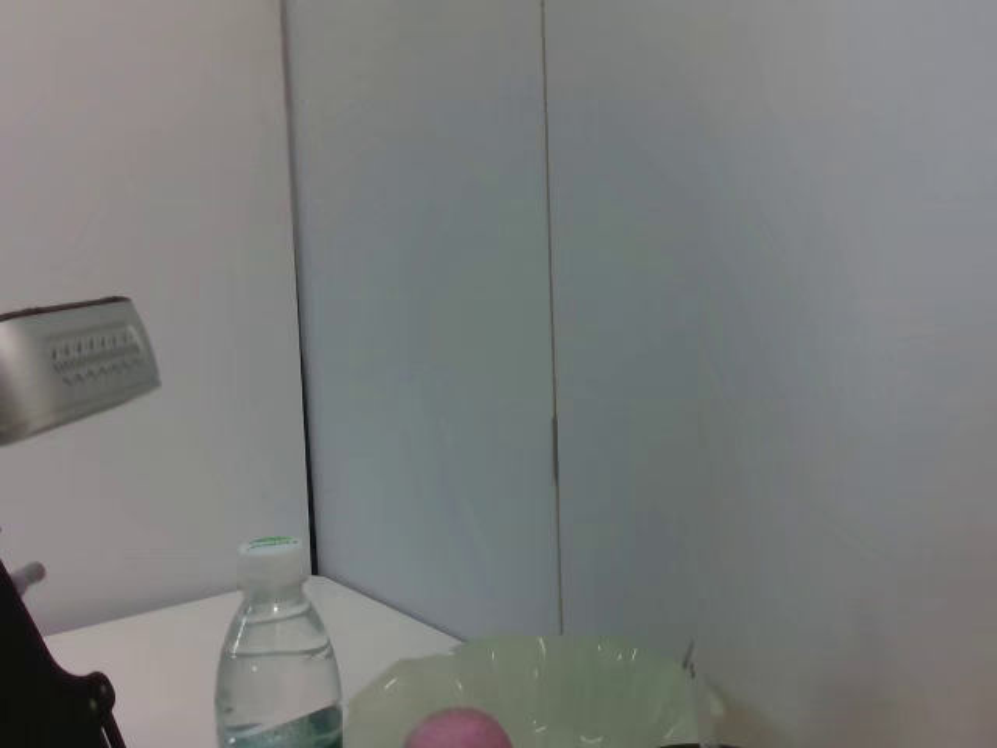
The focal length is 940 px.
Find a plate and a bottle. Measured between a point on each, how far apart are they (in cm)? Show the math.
Plate: pixel (546, 686), depth ≈ 63.2 cm
Bottle: pixel (279, 661), depth ≈ 44.7 cm
Gap in the image plane ≈ 15.1 cm
Depth gap = 63.2 − 44.7 = 18.5 cm
Distance = √(gap in the image plane² + depth gap²) = √(15.1² + 18.5²) = 23.9 cm
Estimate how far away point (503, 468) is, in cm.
72.8
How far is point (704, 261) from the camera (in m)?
0.553
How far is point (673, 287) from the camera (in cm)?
57.3
